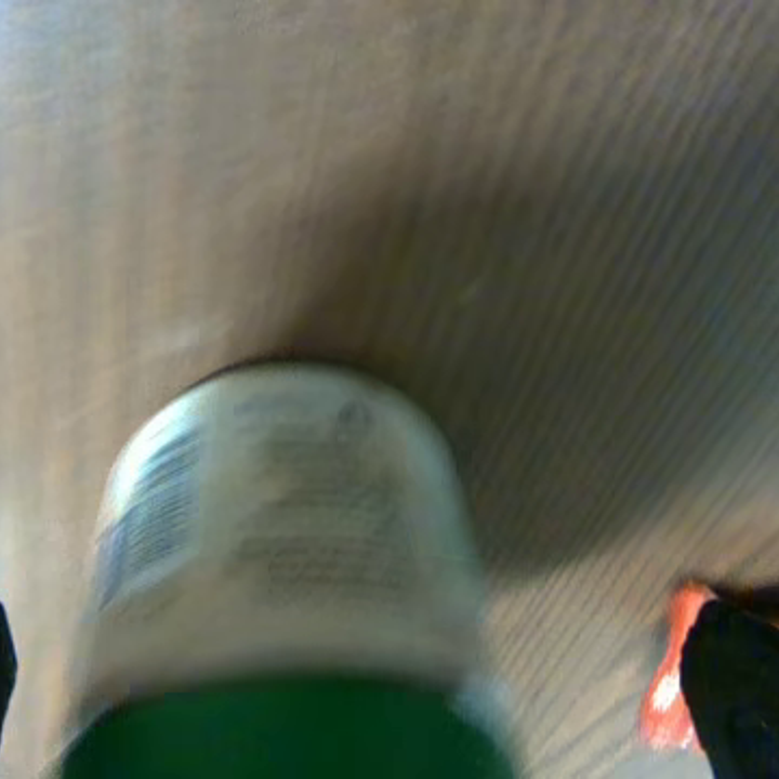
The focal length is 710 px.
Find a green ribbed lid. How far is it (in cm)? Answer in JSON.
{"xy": [286, 728], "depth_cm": 7.5}
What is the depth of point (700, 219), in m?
0.120
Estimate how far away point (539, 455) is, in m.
0.156
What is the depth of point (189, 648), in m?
0.085
